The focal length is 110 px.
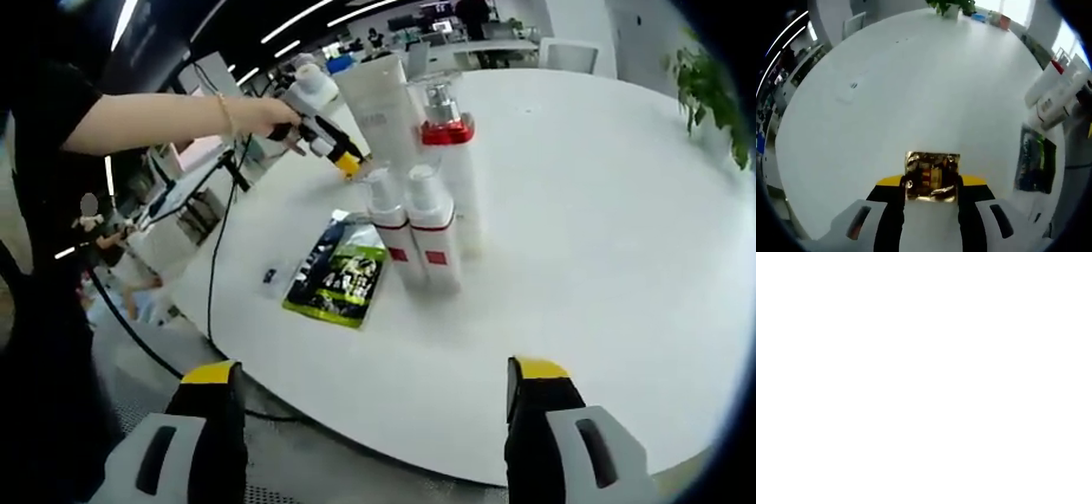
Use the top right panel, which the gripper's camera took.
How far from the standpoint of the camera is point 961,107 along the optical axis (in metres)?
0.167

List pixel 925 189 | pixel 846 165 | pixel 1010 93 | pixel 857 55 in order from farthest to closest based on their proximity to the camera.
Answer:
pixel 857 55 > pixel 1010 93 > pixel 846 165 > pixel 925 189

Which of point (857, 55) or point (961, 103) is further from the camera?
point (857, 55)

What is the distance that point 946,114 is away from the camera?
16.1cm

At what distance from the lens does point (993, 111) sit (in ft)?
0.538

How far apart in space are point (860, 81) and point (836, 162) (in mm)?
174

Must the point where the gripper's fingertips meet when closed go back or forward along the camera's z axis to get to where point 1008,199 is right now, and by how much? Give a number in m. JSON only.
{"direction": "back", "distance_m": 0.020}

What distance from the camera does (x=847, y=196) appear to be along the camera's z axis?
0.109 meters

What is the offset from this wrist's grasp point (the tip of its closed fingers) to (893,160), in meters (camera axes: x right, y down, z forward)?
(-0.041, -0.004, 0.011)

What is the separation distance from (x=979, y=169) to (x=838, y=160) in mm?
212

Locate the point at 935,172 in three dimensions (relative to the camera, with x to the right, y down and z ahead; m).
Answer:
(0.009, 0.050, 0.112)

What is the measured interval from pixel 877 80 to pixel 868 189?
19.4cm

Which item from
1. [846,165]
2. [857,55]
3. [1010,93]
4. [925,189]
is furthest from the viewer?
[857,55]

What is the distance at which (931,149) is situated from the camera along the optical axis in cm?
14.2

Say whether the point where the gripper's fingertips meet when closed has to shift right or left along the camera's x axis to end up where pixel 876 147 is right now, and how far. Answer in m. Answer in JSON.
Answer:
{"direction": "left", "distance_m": 0.067}

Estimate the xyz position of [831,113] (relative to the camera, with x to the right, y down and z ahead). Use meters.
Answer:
(-0.197, -0.024, 0.169)

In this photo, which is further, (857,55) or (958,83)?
(857,55)

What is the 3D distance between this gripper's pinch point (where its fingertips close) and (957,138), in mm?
59

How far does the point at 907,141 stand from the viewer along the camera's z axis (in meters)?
0.146

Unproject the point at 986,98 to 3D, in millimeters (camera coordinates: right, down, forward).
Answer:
(107, -47, 174)

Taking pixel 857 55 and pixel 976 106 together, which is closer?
pixel 976 106

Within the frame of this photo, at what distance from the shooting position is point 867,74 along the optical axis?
0.682 feet

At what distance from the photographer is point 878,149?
14.2cm

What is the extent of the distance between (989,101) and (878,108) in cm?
18.9

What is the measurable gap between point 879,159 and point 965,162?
114 mm

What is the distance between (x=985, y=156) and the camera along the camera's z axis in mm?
135

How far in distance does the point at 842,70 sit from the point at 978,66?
0.378 meters
